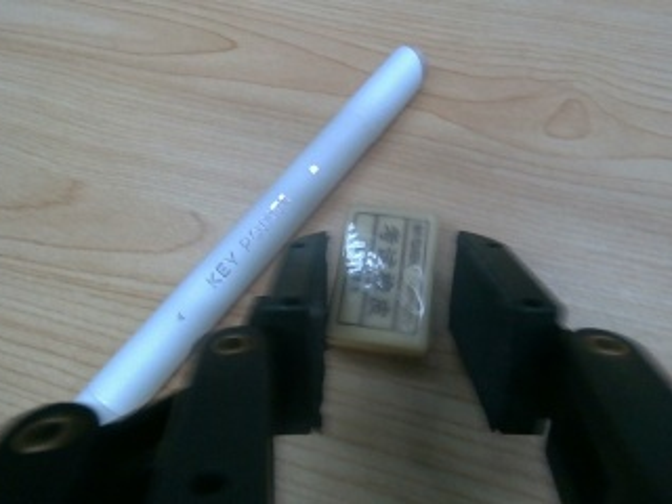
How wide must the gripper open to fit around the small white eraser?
2.1 cm.
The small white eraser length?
3.2 cm.
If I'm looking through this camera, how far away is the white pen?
10.1 cm.
